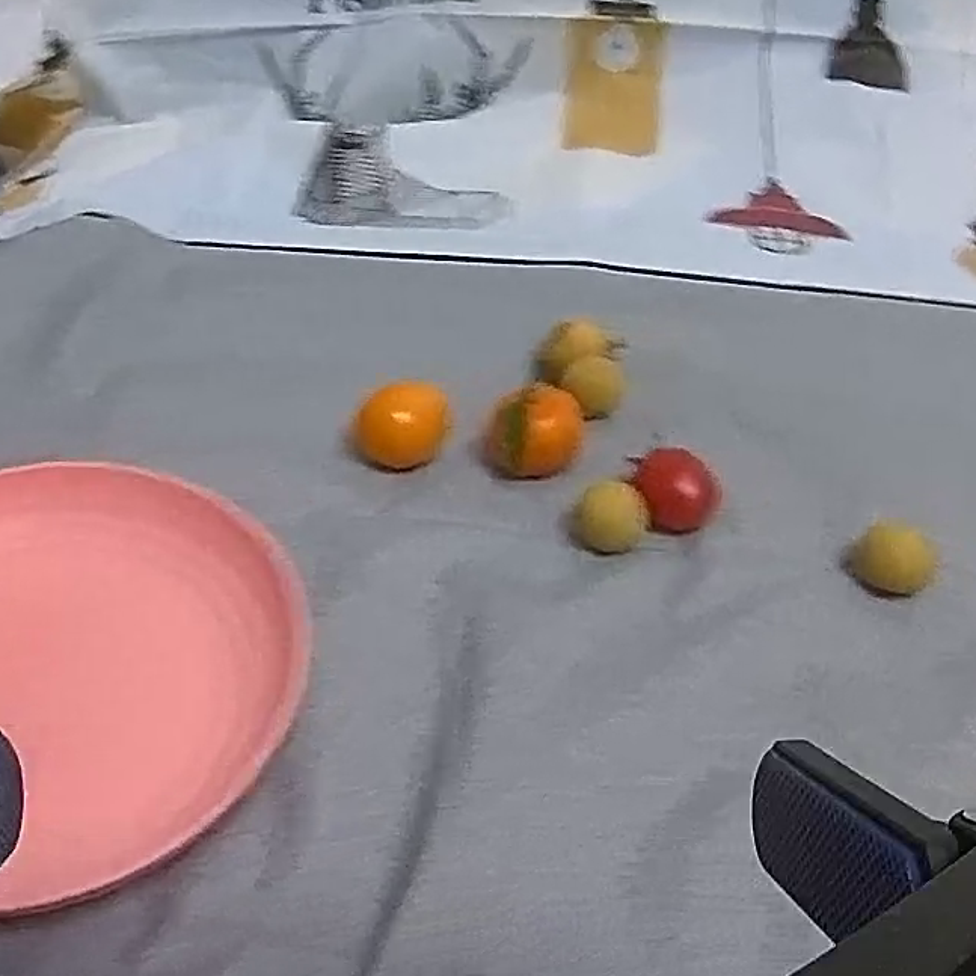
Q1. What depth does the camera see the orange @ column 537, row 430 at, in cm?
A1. about 44.6 cm

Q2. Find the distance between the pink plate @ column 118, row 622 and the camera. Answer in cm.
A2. about 39.1 cm

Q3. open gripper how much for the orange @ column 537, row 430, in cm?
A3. about 3.9 cm

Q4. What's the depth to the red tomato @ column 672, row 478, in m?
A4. about 0.421 m

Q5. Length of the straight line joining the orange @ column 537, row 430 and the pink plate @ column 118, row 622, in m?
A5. about 0.178 m

